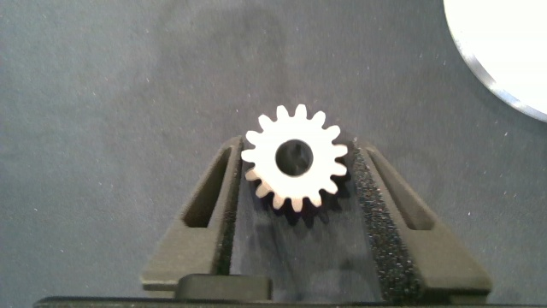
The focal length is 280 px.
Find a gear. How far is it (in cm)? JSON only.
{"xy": [293, 155], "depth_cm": 13.6}
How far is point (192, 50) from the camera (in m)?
0.141
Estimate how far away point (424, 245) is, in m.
0.072
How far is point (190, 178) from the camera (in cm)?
13.7
